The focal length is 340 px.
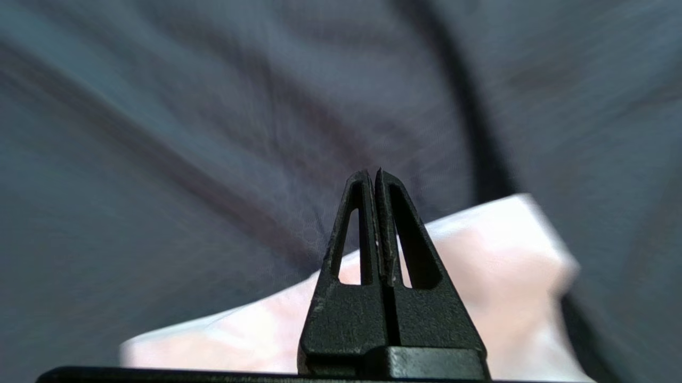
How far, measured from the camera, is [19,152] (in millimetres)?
154

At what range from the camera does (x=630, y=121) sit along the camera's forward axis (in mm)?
193

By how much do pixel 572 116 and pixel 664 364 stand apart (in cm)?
14.4

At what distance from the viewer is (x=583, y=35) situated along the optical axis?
19.4cm

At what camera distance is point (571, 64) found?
19.2 centimetres

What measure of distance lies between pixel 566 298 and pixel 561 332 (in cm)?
1.7

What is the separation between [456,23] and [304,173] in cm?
11.3

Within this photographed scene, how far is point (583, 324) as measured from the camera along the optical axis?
0.170 meters

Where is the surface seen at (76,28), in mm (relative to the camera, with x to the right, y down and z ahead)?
(-120, -74, 157)

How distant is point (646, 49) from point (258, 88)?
221 mm

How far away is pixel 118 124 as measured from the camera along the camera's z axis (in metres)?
0.157

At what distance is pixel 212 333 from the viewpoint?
155 mm

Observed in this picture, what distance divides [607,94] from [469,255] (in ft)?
0.419

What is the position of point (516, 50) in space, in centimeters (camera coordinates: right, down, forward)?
(9.5, -7.6, 18.6)

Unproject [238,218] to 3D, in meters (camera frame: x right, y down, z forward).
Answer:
(-0.047, 0.013, 0.161)

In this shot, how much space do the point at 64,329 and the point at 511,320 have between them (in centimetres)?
20.9

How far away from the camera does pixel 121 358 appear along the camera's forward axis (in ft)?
0.513

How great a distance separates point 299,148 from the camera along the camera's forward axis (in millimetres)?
165
